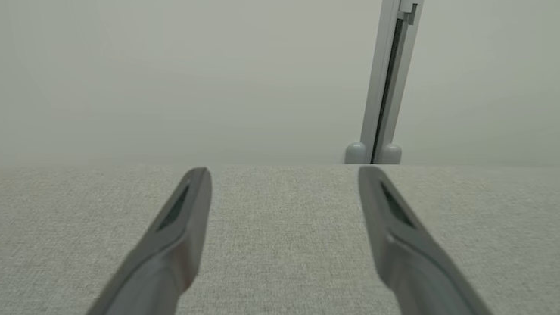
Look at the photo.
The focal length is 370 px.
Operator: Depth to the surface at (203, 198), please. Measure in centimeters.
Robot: 9.4 cm
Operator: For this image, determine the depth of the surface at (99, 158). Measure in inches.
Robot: 28.5 in
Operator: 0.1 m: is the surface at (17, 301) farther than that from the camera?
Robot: Yes
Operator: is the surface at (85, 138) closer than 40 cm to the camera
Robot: No
